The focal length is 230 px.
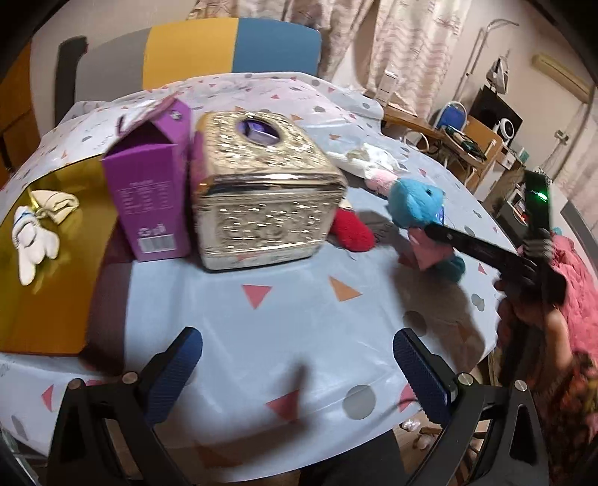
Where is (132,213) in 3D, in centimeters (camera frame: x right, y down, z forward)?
(-13.3, -3.8, 14.8)

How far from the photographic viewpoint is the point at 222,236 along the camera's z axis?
172mm

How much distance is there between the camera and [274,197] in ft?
0.52

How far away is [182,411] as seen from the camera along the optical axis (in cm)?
12.4

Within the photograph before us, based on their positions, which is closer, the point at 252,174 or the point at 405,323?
the point at 252,174

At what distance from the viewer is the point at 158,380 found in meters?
0.06

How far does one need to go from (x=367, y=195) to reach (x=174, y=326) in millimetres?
325

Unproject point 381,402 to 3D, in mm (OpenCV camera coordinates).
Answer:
(71, 120, 158)

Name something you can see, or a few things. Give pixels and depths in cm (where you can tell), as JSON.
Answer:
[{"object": "silver tissue box", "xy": [262, 209], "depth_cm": 16.3}, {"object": "bare tablecloth", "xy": [300, 305], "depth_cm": 20.2}, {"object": "gold tray", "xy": [48, 292]}]

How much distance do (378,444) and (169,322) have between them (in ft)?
0.85

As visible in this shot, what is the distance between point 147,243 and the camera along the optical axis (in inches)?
6.95

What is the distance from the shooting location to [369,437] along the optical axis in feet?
0.46

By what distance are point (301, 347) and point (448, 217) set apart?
15.49 inches

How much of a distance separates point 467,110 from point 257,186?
2324 millimetres

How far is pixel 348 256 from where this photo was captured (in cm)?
25.3

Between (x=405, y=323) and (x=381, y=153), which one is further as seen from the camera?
(x=381, y=153)

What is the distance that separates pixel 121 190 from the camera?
12.9 centimetres

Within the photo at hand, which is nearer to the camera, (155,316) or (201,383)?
(201,383)
